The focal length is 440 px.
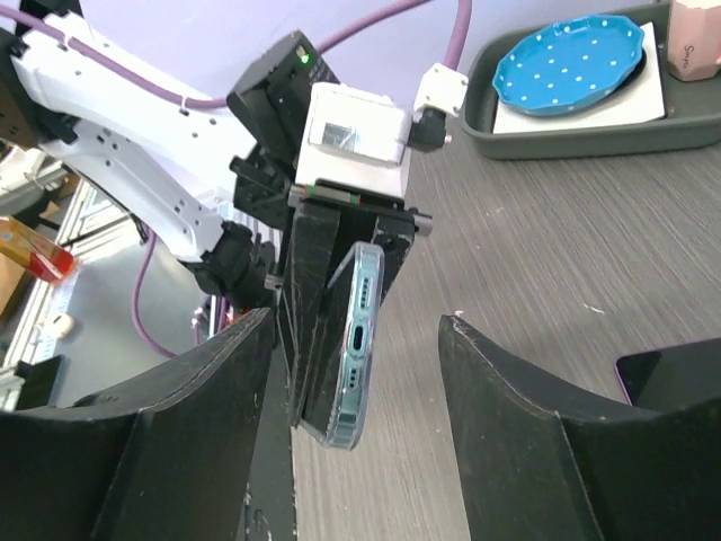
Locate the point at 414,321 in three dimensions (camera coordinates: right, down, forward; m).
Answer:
(0.064, 0.064, 0.550)

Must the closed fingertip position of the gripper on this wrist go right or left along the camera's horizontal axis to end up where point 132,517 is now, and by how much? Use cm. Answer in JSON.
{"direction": "left", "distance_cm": 3.2}

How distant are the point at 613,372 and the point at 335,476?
0.31m

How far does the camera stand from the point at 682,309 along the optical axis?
0.44 metres

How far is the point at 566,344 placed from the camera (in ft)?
1.53

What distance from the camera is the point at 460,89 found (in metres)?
0.20

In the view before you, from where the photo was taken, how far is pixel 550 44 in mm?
672

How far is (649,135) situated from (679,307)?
217 mm

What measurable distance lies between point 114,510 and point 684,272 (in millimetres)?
551

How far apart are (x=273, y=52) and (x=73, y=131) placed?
0.25 m

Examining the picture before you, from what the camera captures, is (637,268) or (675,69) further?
(675,69)

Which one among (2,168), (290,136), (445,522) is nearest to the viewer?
(290,136)

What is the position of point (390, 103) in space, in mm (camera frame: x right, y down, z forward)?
(12, -72, 189)

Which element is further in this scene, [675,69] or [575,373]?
[675,69]

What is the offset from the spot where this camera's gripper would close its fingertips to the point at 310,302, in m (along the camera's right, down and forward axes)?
(-0.025, -0.001, 0.087)

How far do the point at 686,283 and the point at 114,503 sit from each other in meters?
0.54

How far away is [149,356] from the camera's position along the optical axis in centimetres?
68.5

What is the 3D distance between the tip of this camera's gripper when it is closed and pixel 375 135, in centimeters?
8.4

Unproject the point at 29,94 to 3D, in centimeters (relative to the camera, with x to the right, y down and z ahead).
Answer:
(-26.8, -14.2, 35.2)

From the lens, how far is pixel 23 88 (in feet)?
1.15

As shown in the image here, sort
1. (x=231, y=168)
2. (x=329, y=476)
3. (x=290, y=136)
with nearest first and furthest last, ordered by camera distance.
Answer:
(x=290, y=136) < (x=231, y=168) < (x=329, y=476)

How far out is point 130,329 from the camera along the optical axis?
0.74 metres

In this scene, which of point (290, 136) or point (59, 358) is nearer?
point (290, 136)

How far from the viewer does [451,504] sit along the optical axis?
1.382 ft

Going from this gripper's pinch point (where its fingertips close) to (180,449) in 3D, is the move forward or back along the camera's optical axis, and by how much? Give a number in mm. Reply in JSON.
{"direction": "back", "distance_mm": 74}

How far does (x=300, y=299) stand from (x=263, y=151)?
0.15 m

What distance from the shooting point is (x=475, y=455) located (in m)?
0.10
